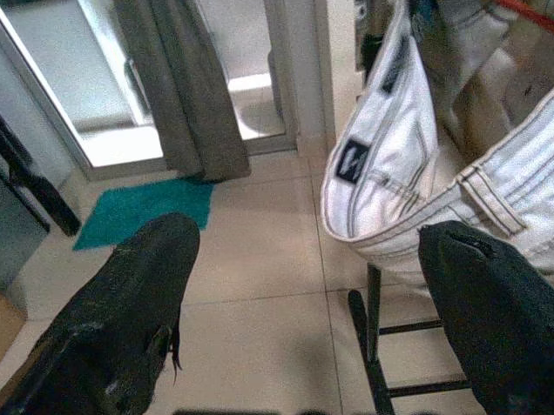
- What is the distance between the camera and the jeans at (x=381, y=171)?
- 297 millimetres
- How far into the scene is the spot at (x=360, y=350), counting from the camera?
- 831 millimetres
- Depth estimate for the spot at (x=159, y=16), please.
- 944 millimetres
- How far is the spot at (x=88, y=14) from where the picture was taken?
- 1148 millimetres
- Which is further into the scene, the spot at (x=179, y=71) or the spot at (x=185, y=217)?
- the spot at (x=179, y=71)
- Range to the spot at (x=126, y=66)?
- 1266 millimetres
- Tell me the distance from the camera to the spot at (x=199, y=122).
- 1118 millimetres
